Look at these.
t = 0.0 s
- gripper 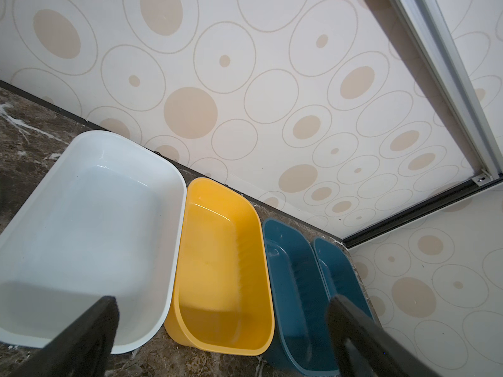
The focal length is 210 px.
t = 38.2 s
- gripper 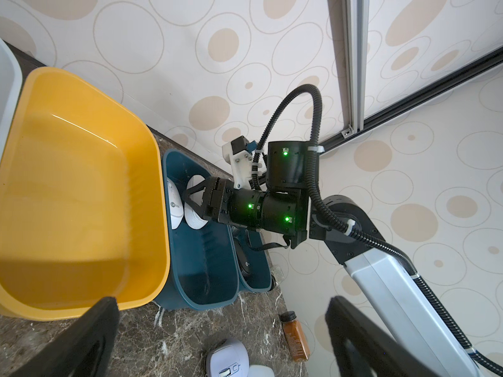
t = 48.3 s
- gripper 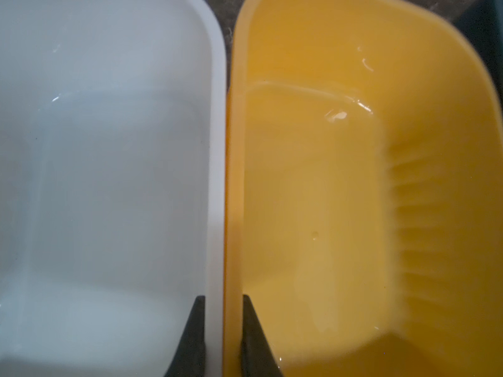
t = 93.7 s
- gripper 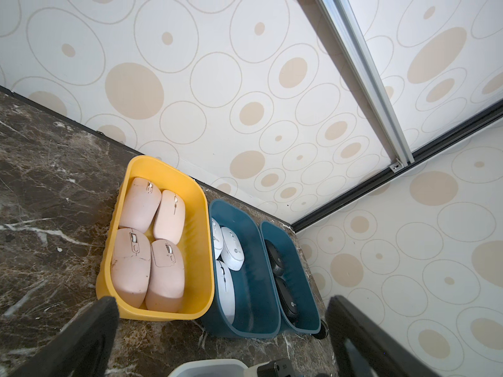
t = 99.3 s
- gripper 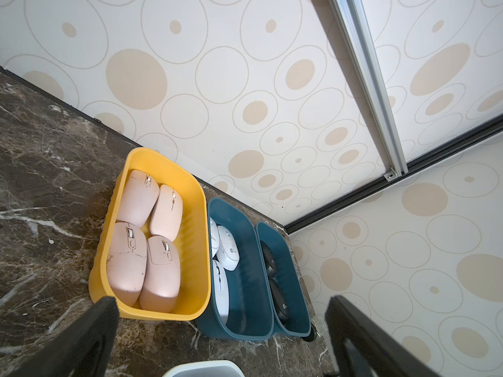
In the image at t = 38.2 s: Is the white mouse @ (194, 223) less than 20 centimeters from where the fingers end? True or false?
false
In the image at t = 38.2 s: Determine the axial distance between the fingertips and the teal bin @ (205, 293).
That'd be 19.5 centimeters.
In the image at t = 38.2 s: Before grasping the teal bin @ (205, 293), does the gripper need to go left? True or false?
true
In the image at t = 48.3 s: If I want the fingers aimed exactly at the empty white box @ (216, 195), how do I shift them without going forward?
Shift it 0.2 centimeters left and 5.3 centimeters up.
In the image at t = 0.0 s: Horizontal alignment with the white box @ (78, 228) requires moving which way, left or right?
Left for the white box @ (78, 228).
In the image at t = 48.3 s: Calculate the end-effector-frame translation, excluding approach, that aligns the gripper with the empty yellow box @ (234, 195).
Move the gripper 0.5 centimeters right and 5.1 centimeters up.
